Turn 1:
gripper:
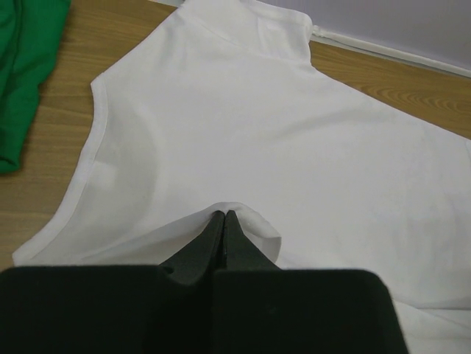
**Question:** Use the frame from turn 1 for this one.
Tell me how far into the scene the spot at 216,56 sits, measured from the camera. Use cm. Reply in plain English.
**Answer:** The camera is 35.1 centimetres from the spot at 216,56.

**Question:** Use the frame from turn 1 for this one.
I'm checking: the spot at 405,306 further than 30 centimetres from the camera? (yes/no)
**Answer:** yes

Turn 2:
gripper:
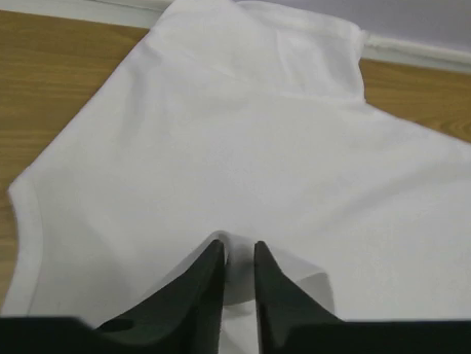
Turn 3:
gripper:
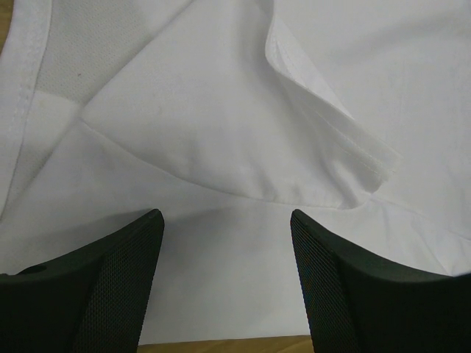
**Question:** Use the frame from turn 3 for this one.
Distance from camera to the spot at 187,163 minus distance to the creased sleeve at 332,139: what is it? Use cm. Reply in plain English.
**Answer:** My estimate is -4.8 centimetres.

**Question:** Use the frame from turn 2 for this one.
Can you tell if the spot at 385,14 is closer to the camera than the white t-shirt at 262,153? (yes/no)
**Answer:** no

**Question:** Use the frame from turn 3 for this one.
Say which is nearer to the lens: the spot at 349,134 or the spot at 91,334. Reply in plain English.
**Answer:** It looks like the spot at 91,334 is nearer.

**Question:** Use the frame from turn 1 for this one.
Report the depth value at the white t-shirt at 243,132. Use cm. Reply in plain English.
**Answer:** The white t-shirt at 243,132 sits about 34.2 centimetres away.

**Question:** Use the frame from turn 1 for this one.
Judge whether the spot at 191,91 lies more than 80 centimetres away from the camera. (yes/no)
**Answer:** no

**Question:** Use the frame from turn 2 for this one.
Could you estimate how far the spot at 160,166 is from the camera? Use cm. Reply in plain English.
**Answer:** About 28.0 centimetres.

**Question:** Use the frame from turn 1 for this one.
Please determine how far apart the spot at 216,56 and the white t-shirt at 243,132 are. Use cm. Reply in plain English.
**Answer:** About 10.0 centimetres apart.

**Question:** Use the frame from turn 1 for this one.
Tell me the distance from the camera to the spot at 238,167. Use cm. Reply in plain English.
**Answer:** Estimated at 33.0 centimetres.

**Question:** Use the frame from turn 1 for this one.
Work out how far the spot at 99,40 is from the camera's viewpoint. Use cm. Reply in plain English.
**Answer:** 30.9 centimetres or so.

